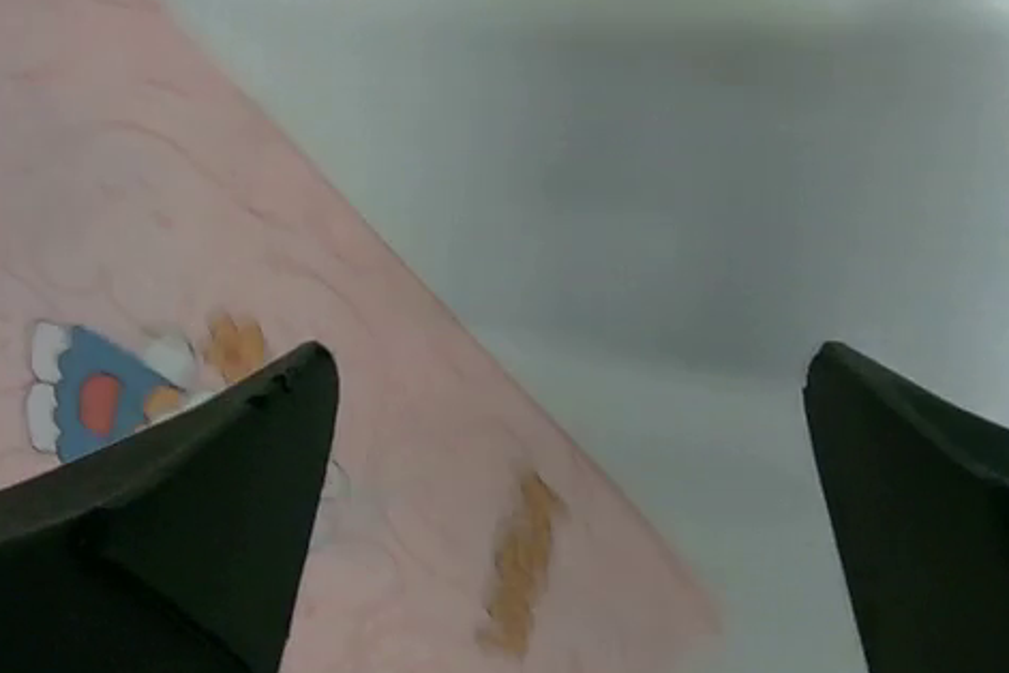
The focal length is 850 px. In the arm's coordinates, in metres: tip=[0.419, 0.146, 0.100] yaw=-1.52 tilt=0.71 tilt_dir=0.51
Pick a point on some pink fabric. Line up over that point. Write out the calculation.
Pink fabric: pixel (116, 213)
Spot straight below the gripper: (706, 232)
Error right in the image ≈ -0.220 m
Error up in the image ≈ -0.006 m (measured in the arm's xy plane; from this camera angle, the point appears above the landing spot)
Image right, in the arm's axes = (cos(yaw), sin(yaw)) = (cos(-1.52), sin(-1.52)) = (0.051, -0.999)
Image up, in the arm's axes = (-sin(yaw), cos(yaw)) = (0.999, 0.051)
Move = error right × image right + error up × image up = -0.220 × (0.051, -0.999) + (-0.006) × (0.999, 0.051) = (-0.017, 0.219) m
New position = tip + move = (0.419, 0.146) + (-0.017, 0.219) = (0.402, 0.365) m
Length of the move = √((-0.017)² + 0.219²) = 0.220 m
Lined up before the move (within 0.02 m)? 0.220 ≥ 0.02, so no
